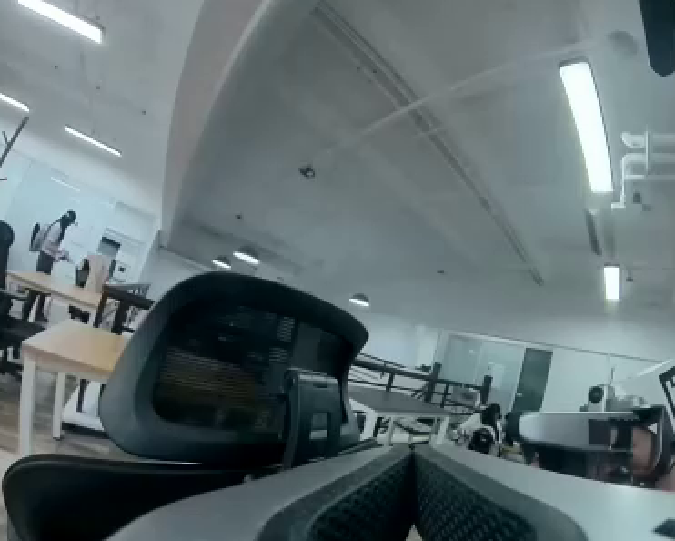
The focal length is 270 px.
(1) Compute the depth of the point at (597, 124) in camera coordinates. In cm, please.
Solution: Roughly 113.2 cm from the viewpoint.
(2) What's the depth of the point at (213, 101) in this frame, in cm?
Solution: Around 148.9 cm.
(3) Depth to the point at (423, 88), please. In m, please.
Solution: Roughly 2.097 m from the viewpoint.
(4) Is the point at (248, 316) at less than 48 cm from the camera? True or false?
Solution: True
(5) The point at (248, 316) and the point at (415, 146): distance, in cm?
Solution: 295.9 cm or so.
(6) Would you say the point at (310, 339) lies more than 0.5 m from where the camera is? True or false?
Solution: False
